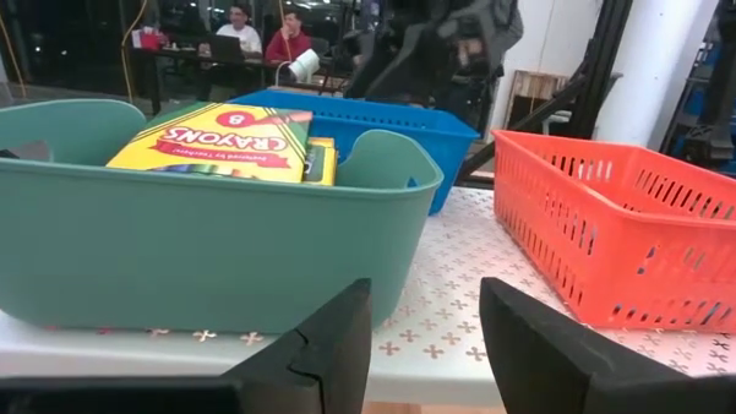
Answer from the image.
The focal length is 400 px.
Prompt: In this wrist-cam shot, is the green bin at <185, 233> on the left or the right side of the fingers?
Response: Left.

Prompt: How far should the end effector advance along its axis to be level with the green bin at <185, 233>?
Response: 25 mm.

